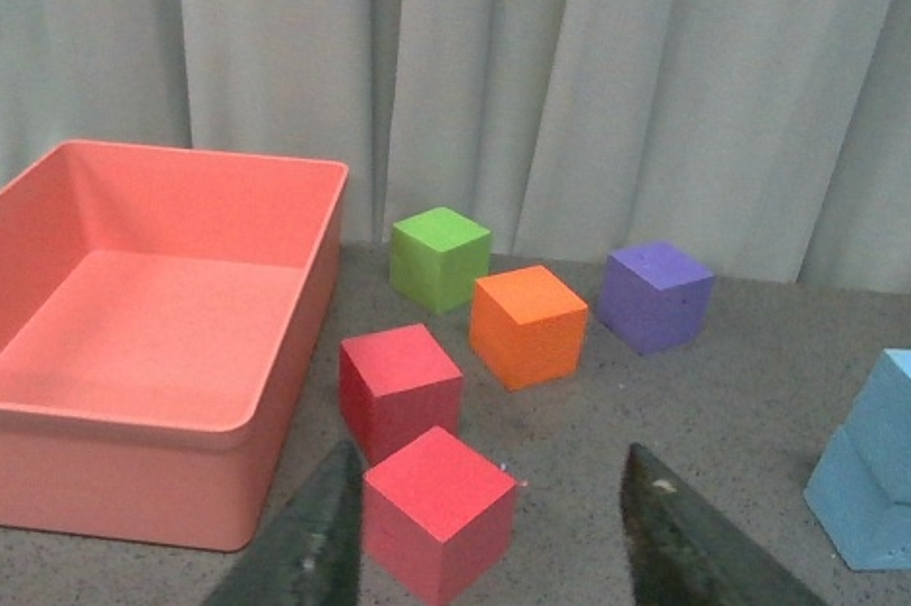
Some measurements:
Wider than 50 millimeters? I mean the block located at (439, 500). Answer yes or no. Yes.
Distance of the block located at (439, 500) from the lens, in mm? It's about 393 millimeters away.
